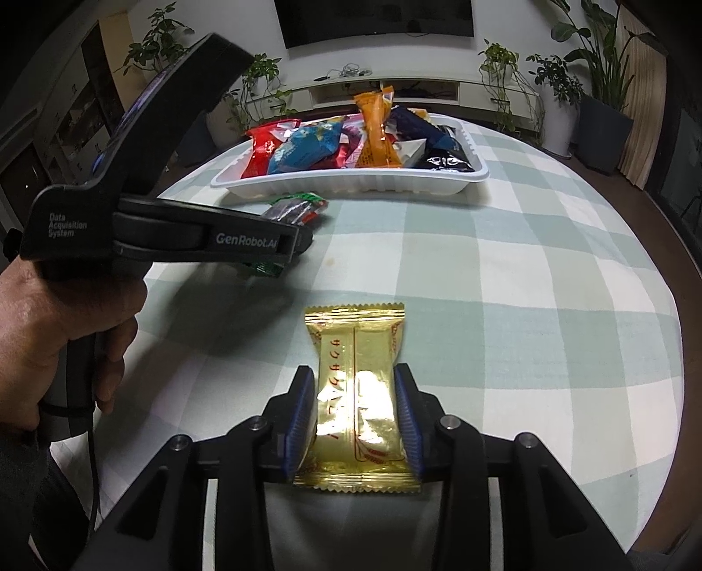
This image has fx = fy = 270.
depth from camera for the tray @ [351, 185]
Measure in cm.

around 21.5 cm

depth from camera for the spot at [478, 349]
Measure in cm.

around 12.7 cm

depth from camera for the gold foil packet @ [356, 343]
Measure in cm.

around 11.3 cm

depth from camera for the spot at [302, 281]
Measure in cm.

around 17.2 cm

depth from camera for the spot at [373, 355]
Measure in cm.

around 10.9 cm

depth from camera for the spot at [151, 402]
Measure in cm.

around 13.0 cm

